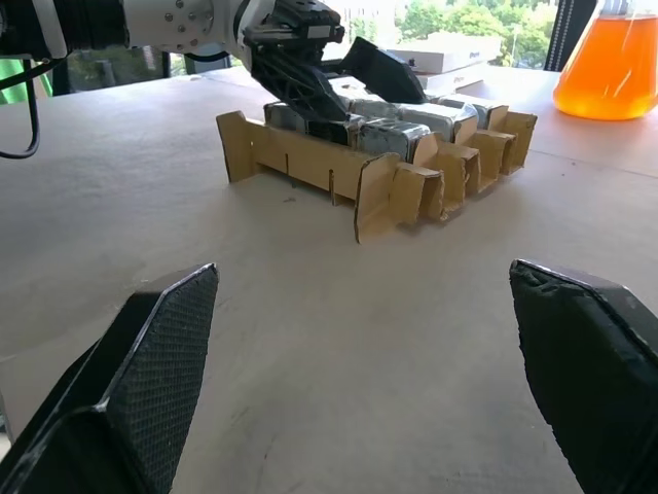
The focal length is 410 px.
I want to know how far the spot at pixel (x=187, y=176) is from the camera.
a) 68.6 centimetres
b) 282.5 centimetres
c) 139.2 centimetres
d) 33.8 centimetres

d

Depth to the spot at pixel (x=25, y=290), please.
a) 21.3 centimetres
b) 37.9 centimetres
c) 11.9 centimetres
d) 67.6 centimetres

a

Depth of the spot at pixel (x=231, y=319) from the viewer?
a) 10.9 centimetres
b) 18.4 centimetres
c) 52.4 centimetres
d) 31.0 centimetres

b

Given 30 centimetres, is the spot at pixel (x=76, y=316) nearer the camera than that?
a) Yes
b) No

a

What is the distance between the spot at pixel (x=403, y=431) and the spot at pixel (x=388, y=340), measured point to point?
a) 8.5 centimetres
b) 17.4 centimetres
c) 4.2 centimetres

c

